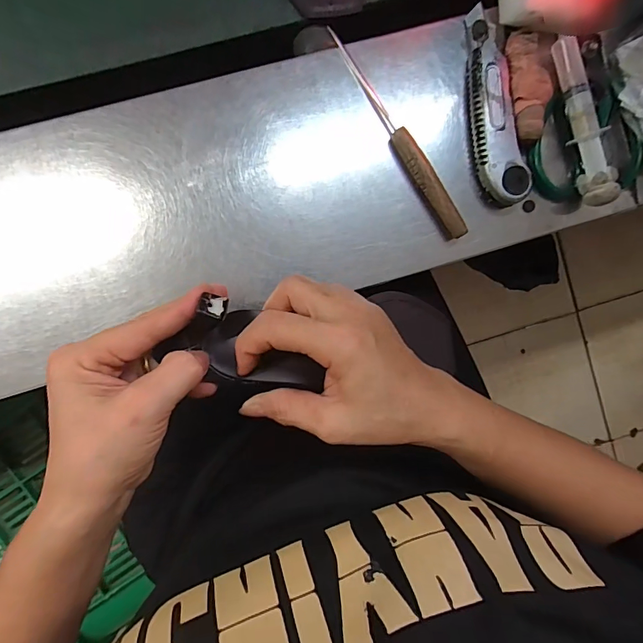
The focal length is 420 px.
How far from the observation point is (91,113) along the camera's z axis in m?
0.334

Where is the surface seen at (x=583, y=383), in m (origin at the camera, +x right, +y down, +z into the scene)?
(0.796, 0.189, 1.280)

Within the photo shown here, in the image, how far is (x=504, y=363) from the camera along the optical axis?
4.165 ft

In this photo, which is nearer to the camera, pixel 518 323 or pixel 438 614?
pixel 438 614

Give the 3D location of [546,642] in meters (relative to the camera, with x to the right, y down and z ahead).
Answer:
(0.088, 0.126, 0.166)

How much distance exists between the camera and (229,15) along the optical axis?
0.359 m

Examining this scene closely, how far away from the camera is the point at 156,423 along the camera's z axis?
219 mm

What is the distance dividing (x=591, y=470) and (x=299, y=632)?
21.6cm

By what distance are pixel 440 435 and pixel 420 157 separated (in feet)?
0.725

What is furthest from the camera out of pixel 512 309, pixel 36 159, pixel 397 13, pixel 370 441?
pixel 512 309

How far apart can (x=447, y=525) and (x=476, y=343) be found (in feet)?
3.831

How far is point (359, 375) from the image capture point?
0.231m

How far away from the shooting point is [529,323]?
1279 mm

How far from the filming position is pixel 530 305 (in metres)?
1.275

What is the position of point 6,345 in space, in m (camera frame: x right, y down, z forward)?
(-0.246, 0.019, 0.329)

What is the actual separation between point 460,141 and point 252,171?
7.03 inches

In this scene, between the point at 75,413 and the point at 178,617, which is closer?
the point at 178,617

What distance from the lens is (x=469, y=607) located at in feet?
0.581

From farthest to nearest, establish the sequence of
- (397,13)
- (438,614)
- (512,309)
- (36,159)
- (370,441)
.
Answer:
1. (512,309)
2. (397,13)
3. (36,159)
4. (370,441)
5. (438,614)

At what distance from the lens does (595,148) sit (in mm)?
351

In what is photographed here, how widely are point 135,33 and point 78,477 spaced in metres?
0.354

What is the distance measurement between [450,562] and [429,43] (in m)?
0.387

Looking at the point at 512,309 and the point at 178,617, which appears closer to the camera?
the point at 178,617
